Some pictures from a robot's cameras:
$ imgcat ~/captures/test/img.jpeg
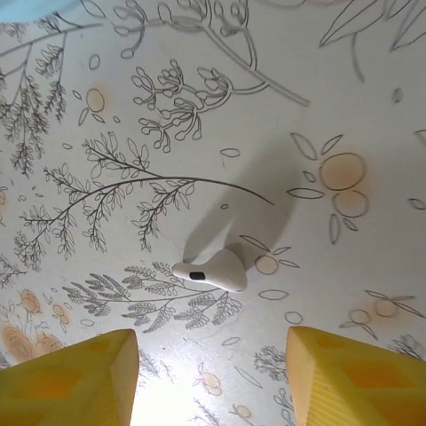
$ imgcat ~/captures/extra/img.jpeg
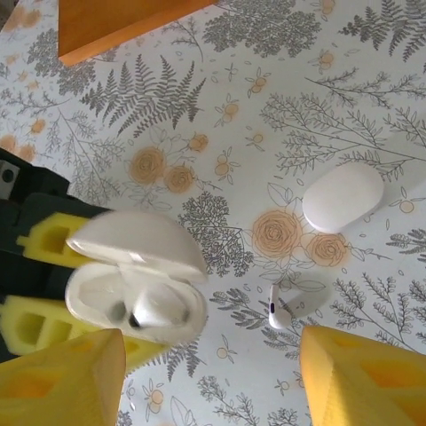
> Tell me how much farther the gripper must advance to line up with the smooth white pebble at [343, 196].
15.8 centimeters
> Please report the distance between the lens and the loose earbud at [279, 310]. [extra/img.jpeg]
25.6 centimeters
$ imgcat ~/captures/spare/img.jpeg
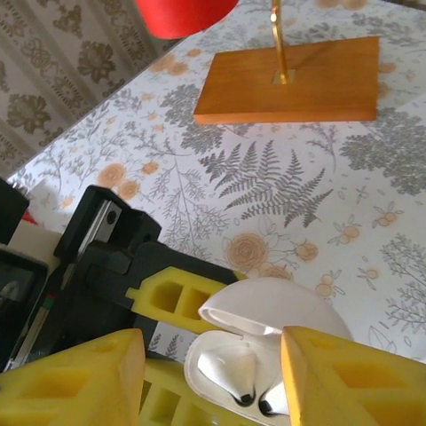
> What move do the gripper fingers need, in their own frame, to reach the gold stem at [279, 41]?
8.0 centimeters right, 8.2 centimeters up, 35.8 centimeters forward
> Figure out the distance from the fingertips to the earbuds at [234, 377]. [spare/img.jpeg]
1.8 centimeters
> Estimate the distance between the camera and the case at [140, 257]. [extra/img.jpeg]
10.8 centimeters
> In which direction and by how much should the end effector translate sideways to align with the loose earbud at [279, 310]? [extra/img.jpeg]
5.2 centimeters right
